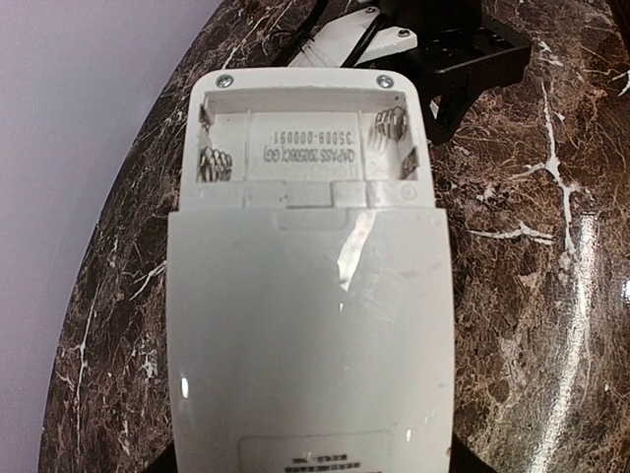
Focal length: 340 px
### From the camera, how far is the spot at [133, 118], in cm? Format: JSON
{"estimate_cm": 53.5}

### From the camera, how far is the spot at [305, 62], in cm? Format: JSON
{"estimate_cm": 16.0}

### From the camera, how far is the spot at [317, 227], in cm? Format: JSON
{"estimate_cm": 6.1}

### From the camera, how far is the spot at [357, 34], in cm? Format: JSON
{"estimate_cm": 15.1}

